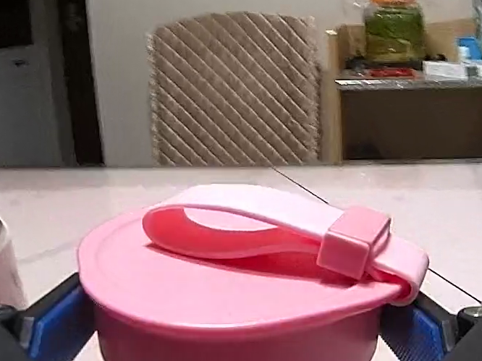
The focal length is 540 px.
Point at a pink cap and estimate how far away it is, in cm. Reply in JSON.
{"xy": [242, 304], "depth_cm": 10.9}
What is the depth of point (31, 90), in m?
3.103
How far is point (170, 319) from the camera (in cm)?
10.5
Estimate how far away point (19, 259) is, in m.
0.452
